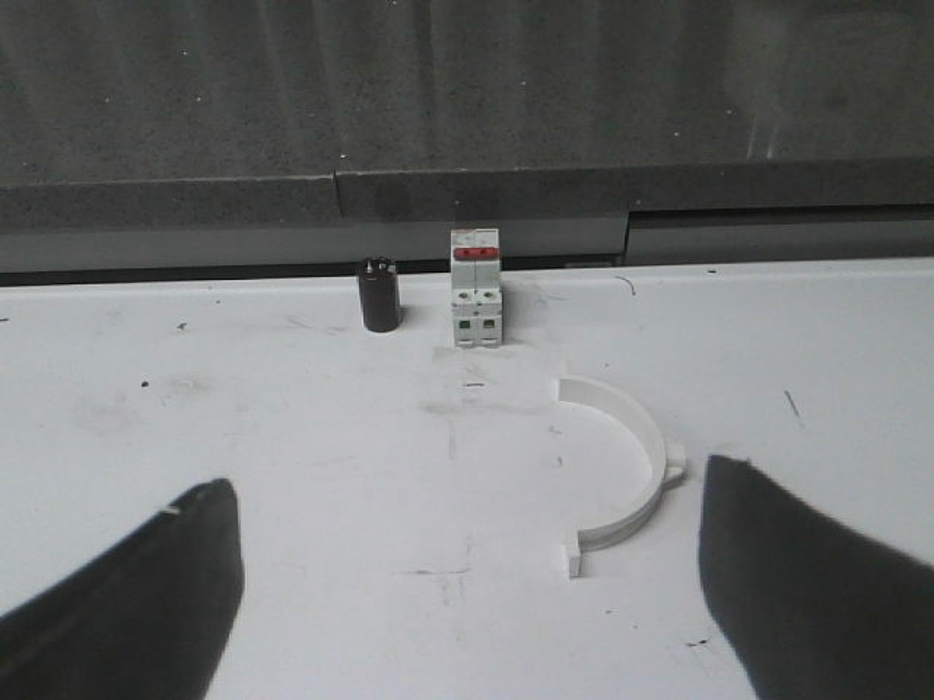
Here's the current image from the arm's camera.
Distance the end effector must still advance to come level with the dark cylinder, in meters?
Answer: About 0.394m
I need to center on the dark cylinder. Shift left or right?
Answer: Left
